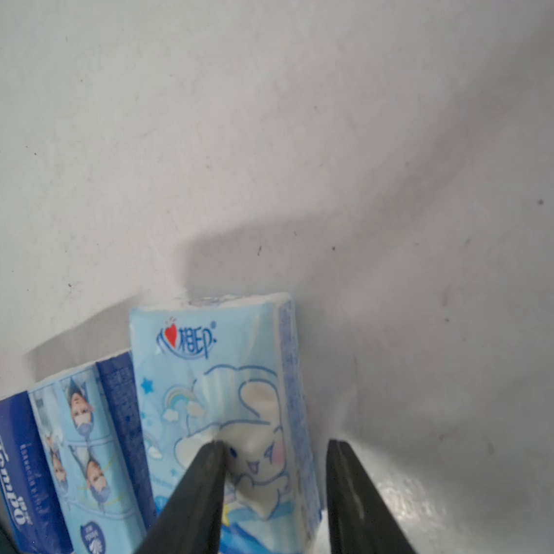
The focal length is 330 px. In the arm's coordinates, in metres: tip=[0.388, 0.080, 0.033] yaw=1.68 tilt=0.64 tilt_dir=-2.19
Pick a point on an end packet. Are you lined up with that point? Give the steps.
End packet: pixel (220, 386)
Where the gripper would land if lowered straight down: (276, 460)
Gap right in the image: about -0.010 m
Gap up in the image: about 0.023 m
Image right, in the arm's axes = (cos(yaw), sin(yaw)) = (cos(1.68), sin(1.68)) = (-0.109, 0.994)
Image up, in the arm's axes = (-sin(yaw), cos(yaw)) = (-0.994, -0.109)
Move = gap right * image right + gap up * image up = -0.010 * (-0.109, 0.994) + 0.023 * (-0.994, -0.109) = (-0.022, -0.012) m
New position = tip + move = (0.388, 0.080) + (-0.022, -0.012) = (0.366, 0.068) m
Distance to move = sqrt((-0.022)^2 + (-0.012)^2) = 0.025 m
Lined up (within 0.02 m)? 0.025 >= 0.02, so no
